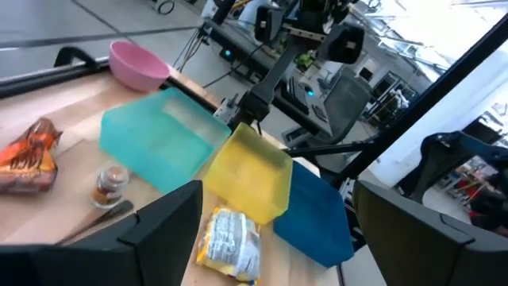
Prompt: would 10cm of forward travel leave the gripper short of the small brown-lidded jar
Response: yes

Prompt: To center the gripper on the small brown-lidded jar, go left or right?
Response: left

